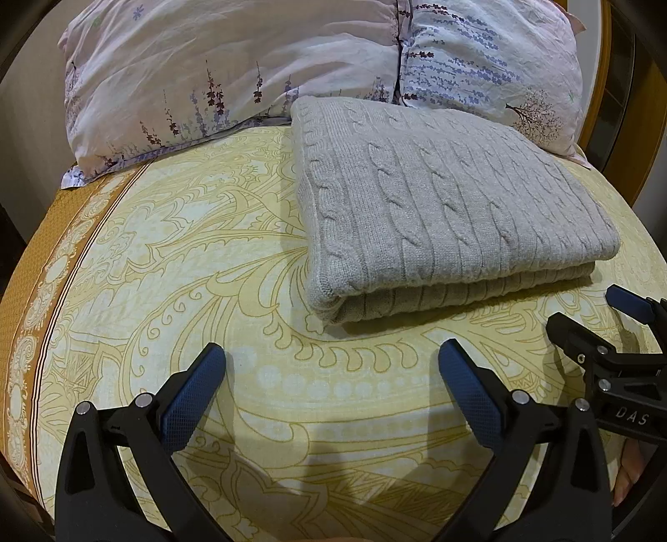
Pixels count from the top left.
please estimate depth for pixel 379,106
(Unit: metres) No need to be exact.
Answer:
0.18m
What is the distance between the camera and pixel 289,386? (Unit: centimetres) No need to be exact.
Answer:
11cm
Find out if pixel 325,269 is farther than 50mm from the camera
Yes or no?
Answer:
yes
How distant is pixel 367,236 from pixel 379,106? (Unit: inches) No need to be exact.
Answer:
6in
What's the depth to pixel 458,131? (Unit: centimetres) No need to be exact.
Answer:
16cm
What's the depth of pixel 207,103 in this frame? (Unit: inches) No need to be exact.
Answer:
9in
